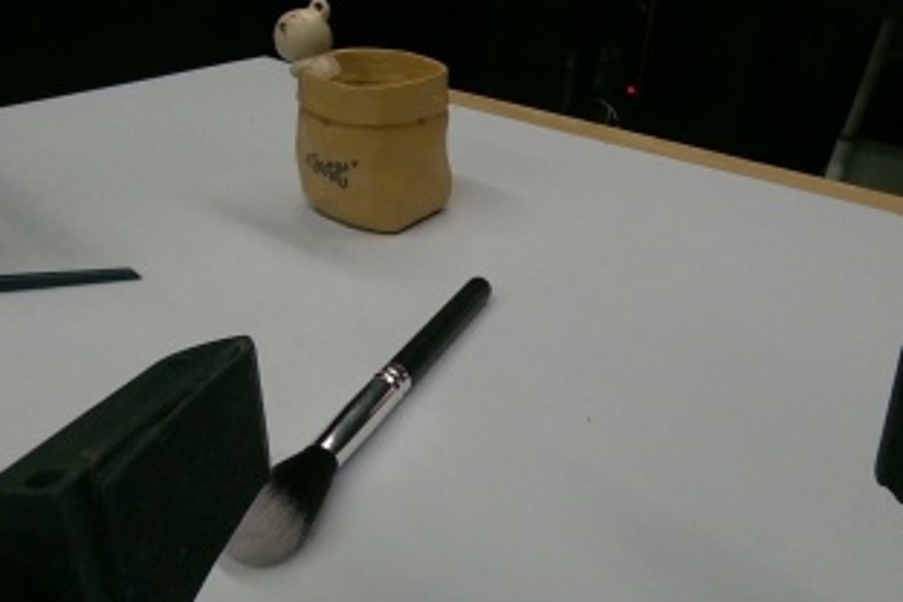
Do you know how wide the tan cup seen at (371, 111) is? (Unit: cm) 7.7 cm
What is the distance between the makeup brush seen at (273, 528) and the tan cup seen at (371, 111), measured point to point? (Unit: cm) 20.3 cm
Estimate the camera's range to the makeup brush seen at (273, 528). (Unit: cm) 16.6 cm
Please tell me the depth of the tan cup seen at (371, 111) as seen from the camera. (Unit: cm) 29.6 cm
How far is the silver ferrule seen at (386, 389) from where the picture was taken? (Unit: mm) 217 mm
